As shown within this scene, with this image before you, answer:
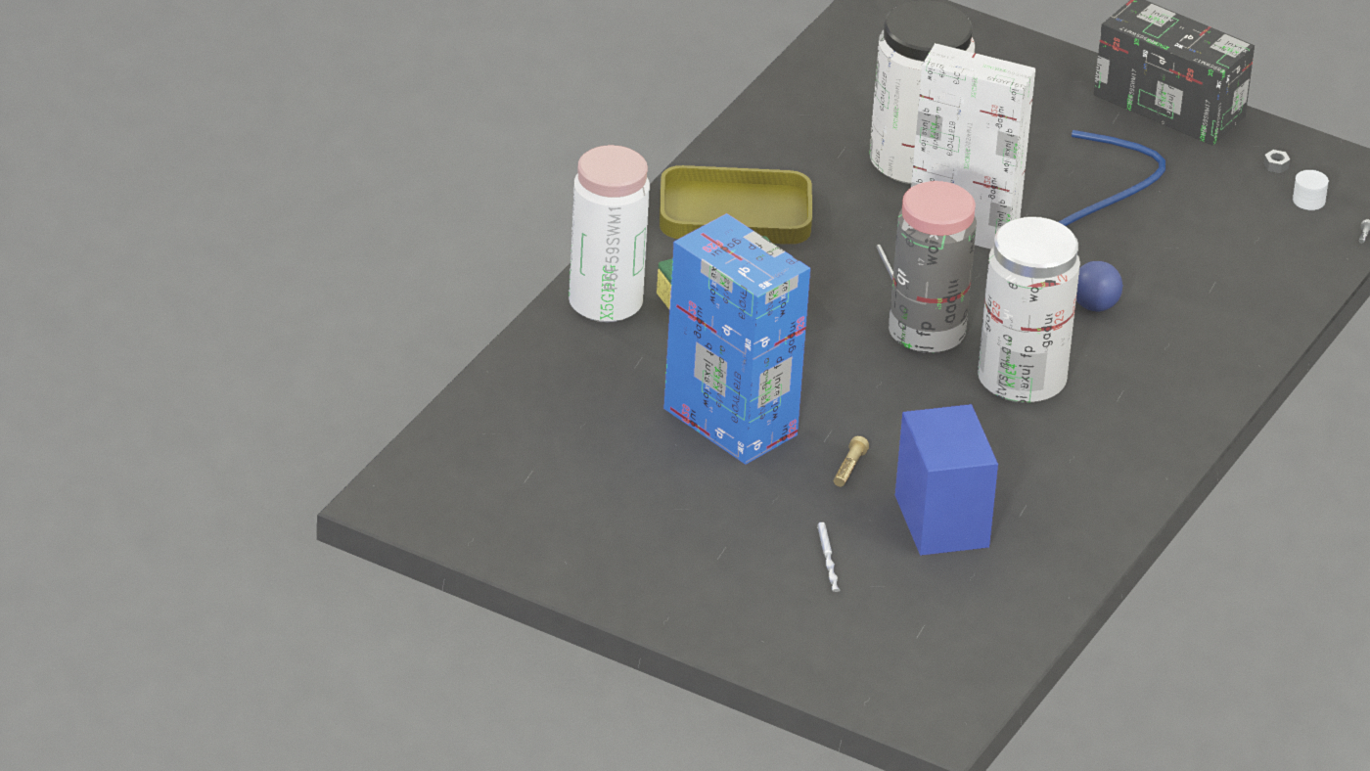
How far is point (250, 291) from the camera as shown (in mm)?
6484

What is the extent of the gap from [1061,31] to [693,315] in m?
2.235

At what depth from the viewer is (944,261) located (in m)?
4.895

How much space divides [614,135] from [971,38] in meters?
1.693

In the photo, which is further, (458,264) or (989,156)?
(458,264)

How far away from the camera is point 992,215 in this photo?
5.059m

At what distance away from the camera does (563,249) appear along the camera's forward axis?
657.4cm

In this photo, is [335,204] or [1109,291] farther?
[335,204]

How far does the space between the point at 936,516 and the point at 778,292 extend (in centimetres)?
22.0

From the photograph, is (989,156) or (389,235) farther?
(389,235)

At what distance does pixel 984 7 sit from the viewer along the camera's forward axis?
22.945ft

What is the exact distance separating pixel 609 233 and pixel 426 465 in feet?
0.856

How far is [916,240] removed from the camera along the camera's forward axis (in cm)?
488.7

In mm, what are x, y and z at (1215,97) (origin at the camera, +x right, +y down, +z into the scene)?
(466, -253, 5188)

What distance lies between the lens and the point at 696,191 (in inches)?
201.64

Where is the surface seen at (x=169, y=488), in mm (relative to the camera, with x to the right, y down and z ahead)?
(-541, 108, 6207)

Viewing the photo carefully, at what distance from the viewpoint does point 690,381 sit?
483.9 centimetres
